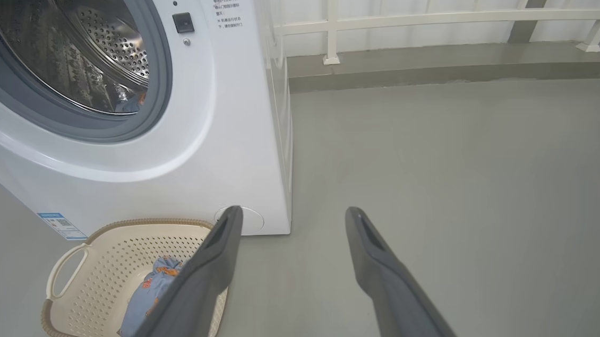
Query: What distance is the clothes at <143, 299> from the camera at?
Options: 0.631 meters | 0.444 meters
Result: 0.444 meters
Query: Which is closer: the bare grey floor at <478, 167>, the surface at <120, 278>?
Options: the surface at <120, 278> | the bare grey floor at <478, 167>
Result: the surface at <120, 278>
Query: How far is the basket at <106, 230> from where the picture was taken?
Options: 0.474 meters | 0.261 meters
Result: 0.474 meters
